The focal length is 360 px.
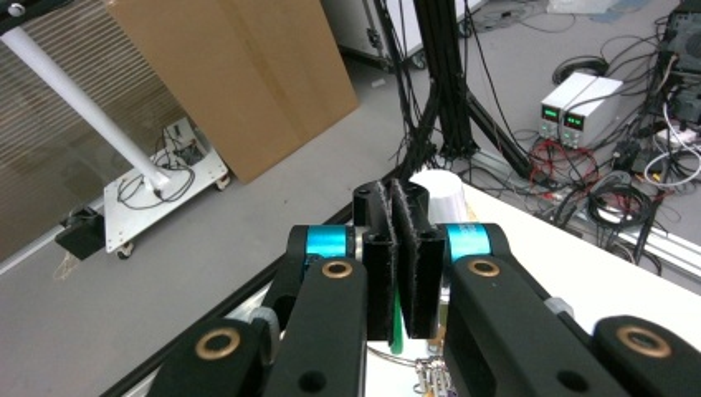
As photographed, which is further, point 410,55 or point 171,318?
point 410,55

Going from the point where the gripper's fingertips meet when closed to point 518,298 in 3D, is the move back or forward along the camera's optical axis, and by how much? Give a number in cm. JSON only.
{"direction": "back", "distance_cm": 4.9}

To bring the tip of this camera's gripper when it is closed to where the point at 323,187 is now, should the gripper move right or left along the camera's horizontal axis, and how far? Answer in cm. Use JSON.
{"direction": "left", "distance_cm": 12.6}

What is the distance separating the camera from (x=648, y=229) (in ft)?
3.189

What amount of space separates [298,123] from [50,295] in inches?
57.51

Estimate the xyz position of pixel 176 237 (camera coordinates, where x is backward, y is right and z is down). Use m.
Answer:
(-1.695, -0.824, 0.182)

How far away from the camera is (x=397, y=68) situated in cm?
97.7

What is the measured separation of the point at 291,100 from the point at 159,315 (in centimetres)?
107.6

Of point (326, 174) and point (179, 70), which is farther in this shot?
point (326, 174)

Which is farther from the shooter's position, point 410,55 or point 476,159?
point 410,55

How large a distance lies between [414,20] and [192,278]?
161.3 centimetres

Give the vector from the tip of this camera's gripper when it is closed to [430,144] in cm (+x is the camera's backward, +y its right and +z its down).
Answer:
(-124.6, 29.6, -21.3)

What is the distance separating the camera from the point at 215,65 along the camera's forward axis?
144.3 cm

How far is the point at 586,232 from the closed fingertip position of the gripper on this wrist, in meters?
1.189

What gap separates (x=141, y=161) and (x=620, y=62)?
7.337 feet

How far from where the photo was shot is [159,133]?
210.3cm

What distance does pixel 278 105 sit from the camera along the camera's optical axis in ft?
5.466

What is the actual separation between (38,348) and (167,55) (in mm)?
1337

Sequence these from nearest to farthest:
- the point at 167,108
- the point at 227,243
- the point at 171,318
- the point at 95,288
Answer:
the point at 171,318
the point at 227,243
the point at 95,288
the point at 167,108

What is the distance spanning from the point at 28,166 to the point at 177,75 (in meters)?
1.155

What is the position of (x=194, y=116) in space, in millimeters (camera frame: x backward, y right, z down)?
(-1502, -654, -346)

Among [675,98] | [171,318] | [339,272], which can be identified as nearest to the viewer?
[339,272]

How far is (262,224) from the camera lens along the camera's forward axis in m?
1.557

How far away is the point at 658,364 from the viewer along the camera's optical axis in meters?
0.049

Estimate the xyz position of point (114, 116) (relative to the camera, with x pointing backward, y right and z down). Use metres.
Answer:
(-1.932, -1.276, -0.447)

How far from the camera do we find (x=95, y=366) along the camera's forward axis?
1.342m

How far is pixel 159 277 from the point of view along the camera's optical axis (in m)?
1.549
